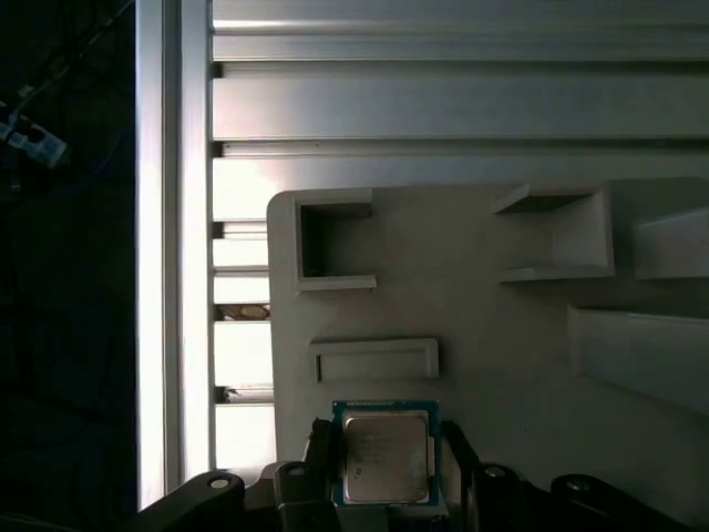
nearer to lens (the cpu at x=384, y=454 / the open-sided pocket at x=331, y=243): cpu
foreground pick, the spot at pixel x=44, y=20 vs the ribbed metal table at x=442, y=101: ribbed metal table at x=442, y=101
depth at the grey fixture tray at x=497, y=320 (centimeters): 21
